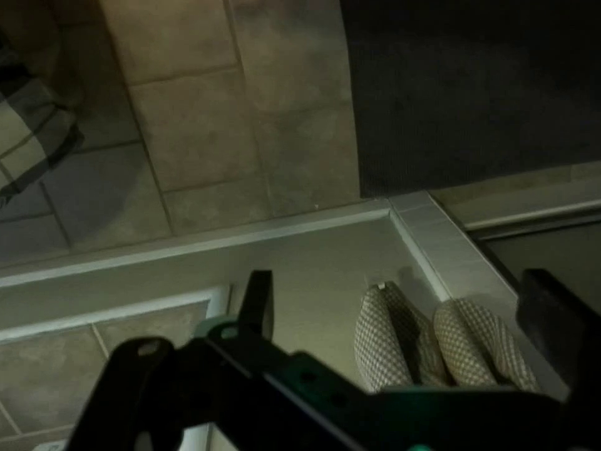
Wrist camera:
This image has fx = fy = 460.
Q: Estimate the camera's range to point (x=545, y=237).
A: 48.9 inches.
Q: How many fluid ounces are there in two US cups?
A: 16 fluid ounces
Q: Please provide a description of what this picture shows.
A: A dark gripper is seen in a dimly lit, tiled area, with a checkered fabric item near its jaws, a dark panel or mat at the upper right, and part of a plaid fabric at the left edge.
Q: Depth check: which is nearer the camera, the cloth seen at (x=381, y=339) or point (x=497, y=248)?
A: The cloth seen at (x=381, y=339) is nearer the lens.
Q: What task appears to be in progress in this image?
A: Possibly reaching for a checkered fabric item
